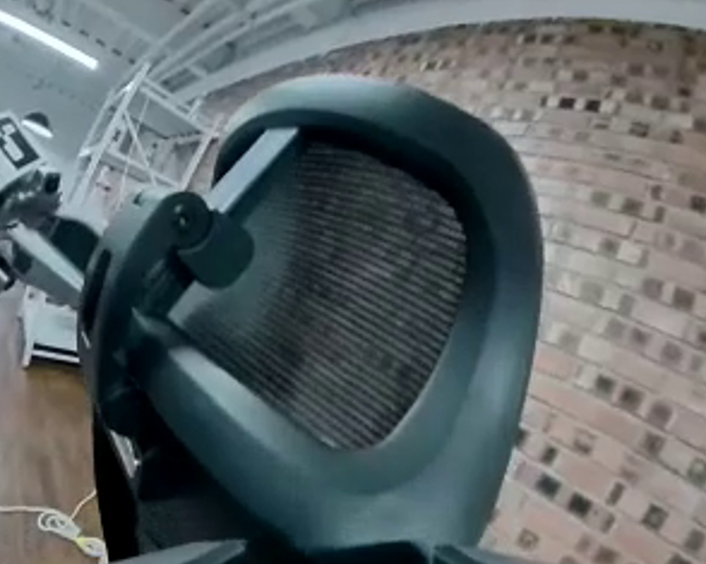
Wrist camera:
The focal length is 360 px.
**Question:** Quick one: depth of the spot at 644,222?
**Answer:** Roughly 72.6 centimeters

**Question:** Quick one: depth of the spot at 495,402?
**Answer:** Roughly 12.8 centimeters

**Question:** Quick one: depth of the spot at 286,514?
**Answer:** Roughly 10.3 centimeters

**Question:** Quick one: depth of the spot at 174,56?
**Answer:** Roughly 285.3 centimeters

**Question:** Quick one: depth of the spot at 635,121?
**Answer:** Roughly 82.3 centimeters

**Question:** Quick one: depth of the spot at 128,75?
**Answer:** Roughly 345.0 centimeters

